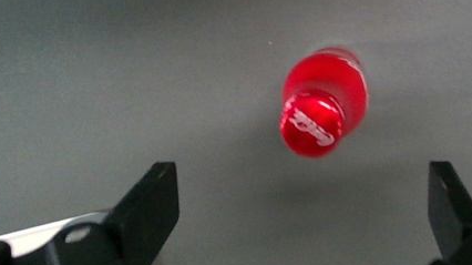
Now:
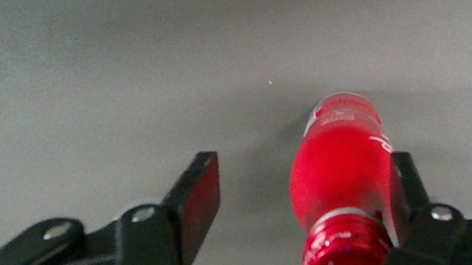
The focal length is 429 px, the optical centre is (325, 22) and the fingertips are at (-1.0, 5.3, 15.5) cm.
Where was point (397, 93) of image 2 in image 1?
[376, 44]
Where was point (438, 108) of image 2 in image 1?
[411, 53]
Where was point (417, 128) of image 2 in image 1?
[394, 71]
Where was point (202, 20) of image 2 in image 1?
out of view
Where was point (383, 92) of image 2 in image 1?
[365, 44]
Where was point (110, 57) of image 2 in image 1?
[135, 33]
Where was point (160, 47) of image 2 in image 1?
[176, 21]
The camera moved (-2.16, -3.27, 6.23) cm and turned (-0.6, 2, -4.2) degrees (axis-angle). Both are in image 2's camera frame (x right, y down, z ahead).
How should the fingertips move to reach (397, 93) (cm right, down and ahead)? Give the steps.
Same point in image 1: (376, 44)
Lens distortion: small
Without the rotation = (376, 44) rotated by (0.6, -2, 4.2) degrees = (359, 43)
Disparity in y = 43 - 93 = -50 px
Pixels from centre = 43 - 22 = 21 px
Depth = (focal length · move down - pixels from centre · move ahead) / disparity = (429 · (-3.27) - 21 · 6.23) / (-50) = (-1402.83 - 130.83) / (-50) = -1533.66 / (-50) = 30.7 cm
Right of the camera = (x - centre x) · depth / focal length = (397 - 325) · 30.7 / 429 = 5.2 cm
Down from the camera = (y - centre y) · depth / focal length = (93 - 22) · 30.7 / 429 = 5.1 cm
Offset = (right, down, depth) - fingertips = (5.2, 5.1, 30.7) - (-1.0, 5.3, 15.5) = (6.2, -0.2, 15.2) cm
Between the fingers? no
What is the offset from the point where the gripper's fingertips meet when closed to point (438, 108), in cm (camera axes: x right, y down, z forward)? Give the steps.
Same point in image 1: (411, 53)
Lens distortion: small
Without the rotation = (411, 53) rotated by (0.6, -2, 4.2) degrees = (393, 54)
Disparity in y = 54 - 108 = -54 px
Pixels from centre = 54 - 22 = 32 px
Depth = (focal length · move down - pixels from centre · move ahead) / disparity = (429 · (-3.27) - 32 · 6.23) / (-54) = (-1402.83 - 199.36) / (-54) = -1602.19 / (-54) = 29.7 cm
Right of the camera = (x - centre x) · depth / focal length = (438 - 325) · 29.7 / 429 = 7.8 cm
Down from the camera = (y - centre y) · depth / focal length = (108 - 22) · 29.7 / 429 = 6.0 cm
Offset = (right, down, depth) - fingertips = (7.8, 6.0, 29.7) - (-1.0, 5.3, 15.5) = (8.8, 0.7, 14.2) cm
Between the fingers? no
